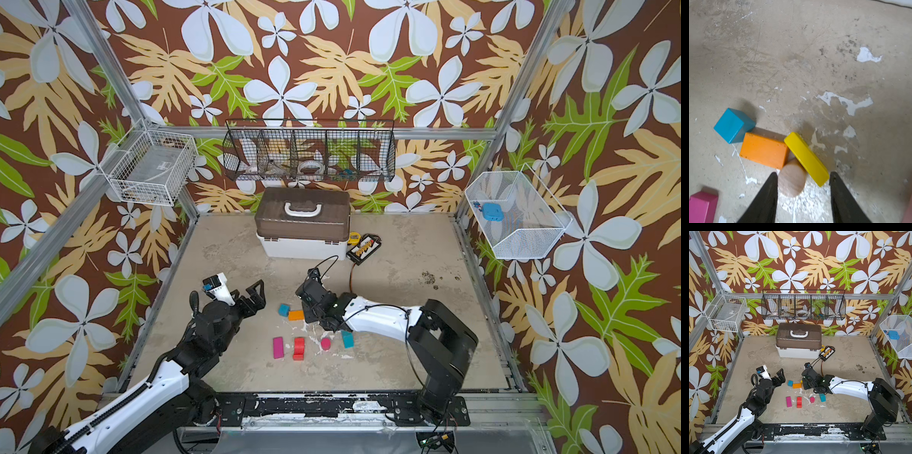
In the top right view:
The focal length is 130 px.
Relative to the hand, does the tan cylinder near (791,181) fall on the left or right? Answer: left
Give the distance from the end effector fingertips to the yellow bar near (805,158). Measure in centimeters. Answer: about 4.5 cm
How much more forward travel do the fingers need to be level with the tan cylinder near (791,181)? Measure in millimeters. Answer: about 27 mm
